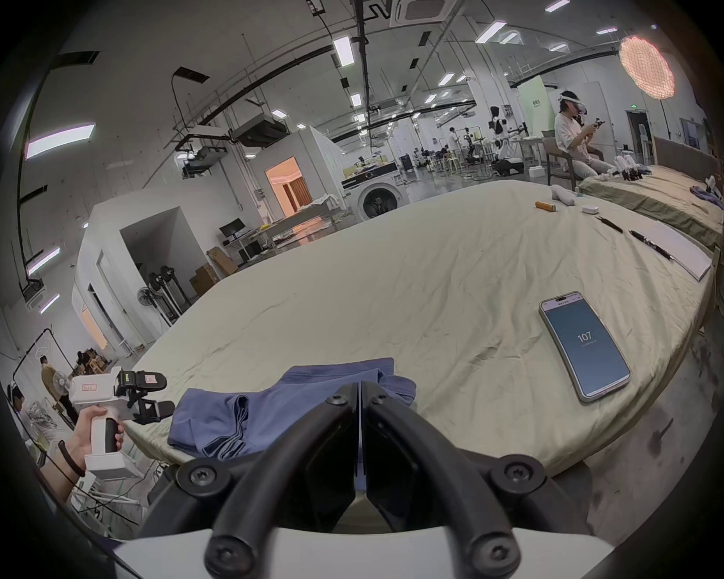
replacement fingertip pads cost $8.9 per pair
How far away from the viewer does the spot at (514, 451) sit (inches)? Round it.
Answer:
5 inches
Where along the depth axis is the spot at (322, 293), counting from the camera (inches)? Round it.
Answer:
22 inches
depth from camera for the spot at (497, 287)
[inches] Round it.
Answer:
12 inches
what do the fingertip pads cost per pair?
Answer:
$8.9
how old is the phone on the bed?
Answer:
can't tell from the photo
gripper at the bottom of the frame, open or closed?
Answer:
It looks closed, with the two black fingers together.
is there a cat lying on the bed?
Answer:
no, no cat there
How far is the spot at (369, 207) from me, looking through this camera (inches)? Round it.
Answer:
87 inches
